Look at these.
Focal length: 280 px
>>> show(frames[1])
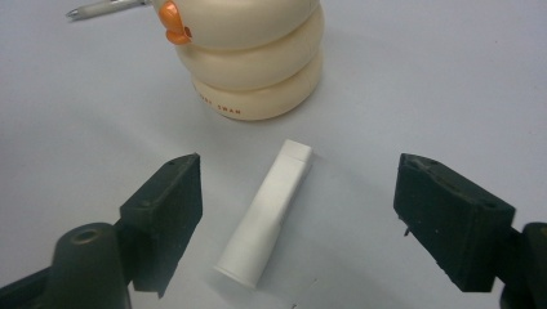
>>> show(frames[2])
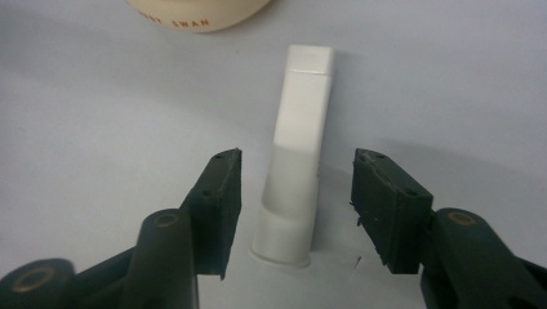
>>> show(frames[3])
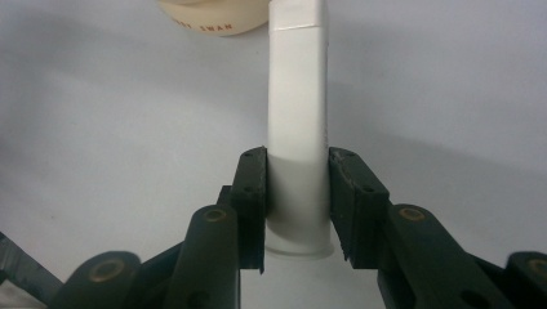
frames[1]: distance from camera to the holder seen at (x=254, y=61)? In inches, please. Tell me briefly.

It's roughly 6 inches from the lens.

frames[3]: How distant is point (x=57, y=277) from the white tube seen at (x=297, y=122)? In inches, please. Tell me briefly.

About 9 inches, straight-line.

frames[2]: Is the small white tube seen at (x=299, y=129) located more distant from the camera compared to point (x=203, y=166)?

nope

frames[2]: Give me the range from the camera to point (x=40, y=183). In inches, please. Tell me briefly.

The depth is 7 inches.

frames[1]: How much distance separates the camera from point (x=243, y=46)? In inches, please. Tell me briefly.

Around 6 inches.

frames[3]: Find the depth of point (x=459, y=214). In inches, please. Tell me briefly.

Roughly 5 inches from the viewpoint.

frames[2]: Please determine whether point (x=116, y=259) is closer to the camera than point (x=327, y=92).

yep

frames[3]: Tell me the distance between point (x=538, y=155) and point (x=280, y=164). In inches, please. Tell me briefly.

4 inches

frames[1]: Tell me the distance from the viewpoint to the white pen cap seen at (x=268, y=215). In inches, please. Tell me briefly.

Somewhere near 6 inches.

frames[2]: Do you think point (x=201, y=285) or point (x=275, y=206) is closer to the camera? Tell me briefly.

Should be point (x=275, y=206).

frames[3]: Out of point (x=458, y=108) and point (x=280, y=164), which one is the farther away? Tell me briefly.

Point (x=458, y=108) sits farther back.

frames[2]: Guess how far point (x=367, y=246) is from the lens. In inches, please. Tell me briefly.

The camera is 5 inches from point (x=367, y=246).

